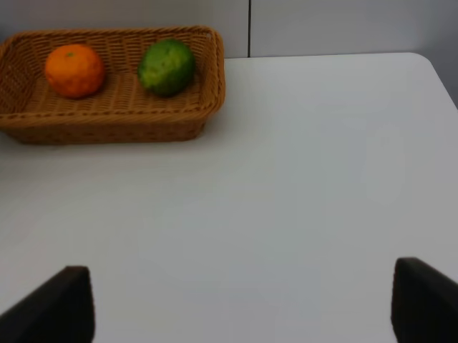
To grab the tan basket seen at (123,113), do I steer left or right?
Left
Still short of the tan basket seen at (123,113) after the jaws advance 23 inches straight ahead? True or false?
False
